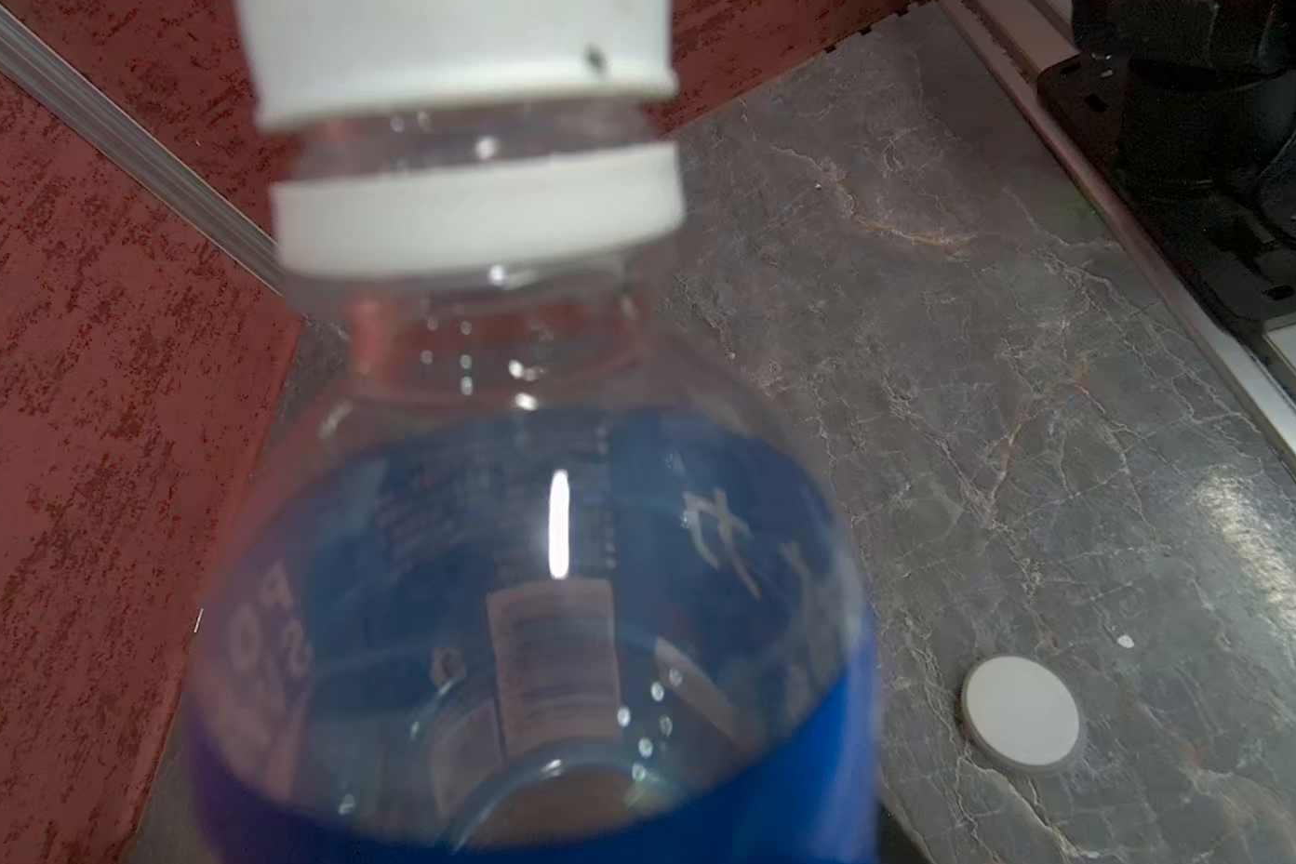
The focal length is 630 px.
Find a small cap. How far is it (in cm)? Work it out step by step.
Location: (1021, 714)
Edge pixels: (985, 751), (1059, 678)
Size in the image = sqrt((1059 - 985)^2 + (751 - 678)^2) = 104 px
True size: about 4.0 cm
Distance = focal length * true size / size in the image = 630 * 4.0 / 104 = 24.2 cm
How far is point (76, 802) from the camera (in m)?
0.471
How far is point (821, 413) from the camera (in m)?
0.366
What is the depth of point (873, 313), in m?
0.383
